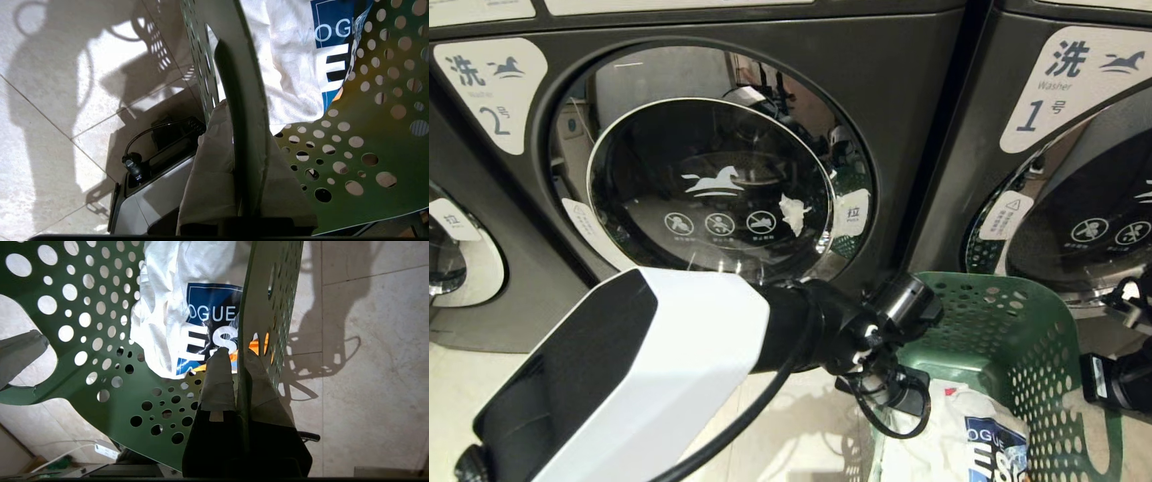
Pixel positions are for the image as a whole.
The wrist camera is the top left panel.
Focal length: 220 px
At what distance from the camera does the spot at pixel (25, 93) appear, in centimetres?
About 48.3 centimetres.
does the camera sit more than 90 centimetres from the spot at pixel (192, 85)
No.
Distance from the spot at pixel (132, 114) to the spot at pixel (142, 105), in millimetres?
About 37 millimetres.
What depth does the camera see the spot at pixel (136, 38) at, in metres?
About 0.530 metres.
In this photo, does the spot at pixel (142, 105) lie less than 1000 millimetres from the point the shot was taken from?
Yes.
